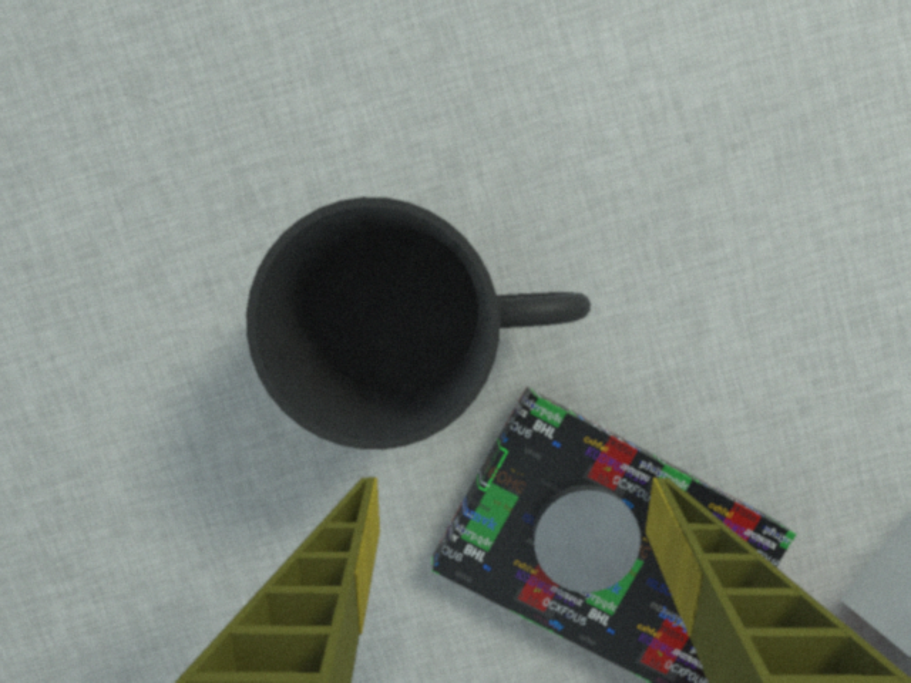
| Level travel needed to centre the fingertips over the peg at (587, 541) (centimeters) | 6.7 cm |
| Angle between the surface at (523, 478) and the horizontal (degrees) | 0° |
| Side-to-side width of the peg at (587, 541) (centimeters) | 4.6 cm |
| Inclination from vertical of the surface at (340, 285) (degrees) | 90° |
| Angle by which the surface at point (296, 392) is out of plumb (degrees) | 0° |
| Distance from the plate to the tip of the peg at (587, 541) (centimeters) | 0.7 cm |
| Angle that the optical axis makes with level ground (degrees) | 84° |
